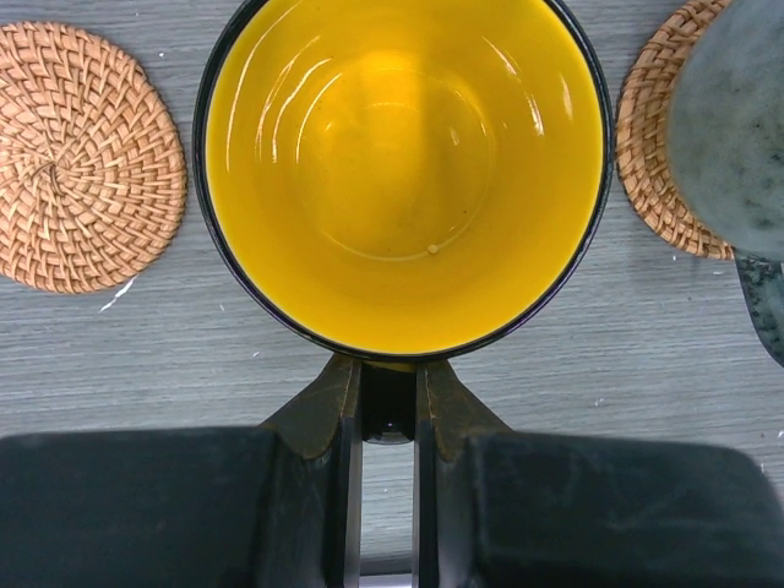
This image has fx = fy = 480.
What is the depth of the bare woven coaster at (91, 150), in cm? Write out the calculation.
Physical span ≈ 9.4 cm
Edge pixels: (93, 36), (93, 289)
Span in pixels = 289 - 36 = 253 px
Depth = focal length * physical span / span in pixels = 480 * 9.4 / 253 = 17.8 cm
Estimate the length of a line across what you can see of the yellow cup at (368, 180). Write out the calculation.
Physical span ≈ 8.5 cm
Edge pixels: (197, 180), (609, 180)
Span in pixels = 609 - 197 = 412 px
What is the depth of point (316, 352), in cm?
20.9
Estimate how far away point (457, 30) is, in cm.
11.0
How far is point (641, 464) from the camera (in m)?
0.03
